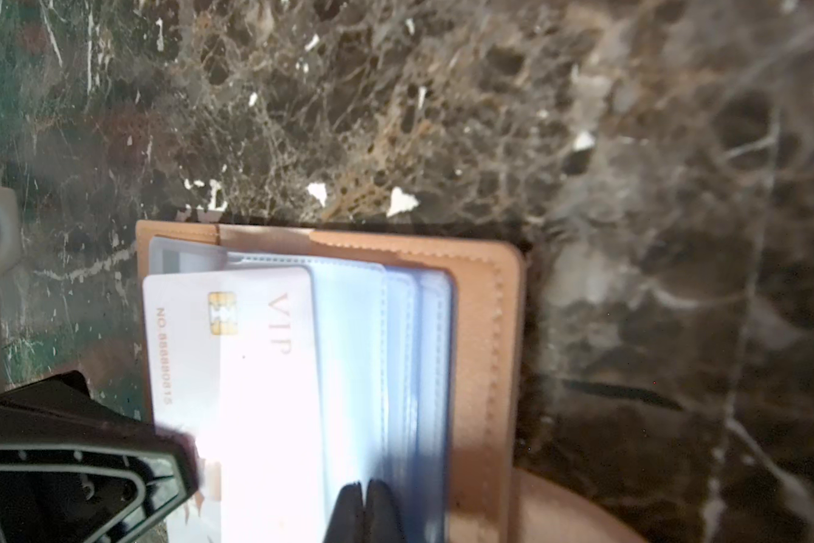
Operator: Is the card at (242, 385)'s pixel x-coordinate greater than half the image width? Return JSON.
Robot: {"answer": "no"}
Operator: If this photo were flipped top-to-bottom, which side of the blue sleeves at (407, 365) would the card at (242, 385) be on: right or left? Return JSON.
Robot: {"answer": "left"}
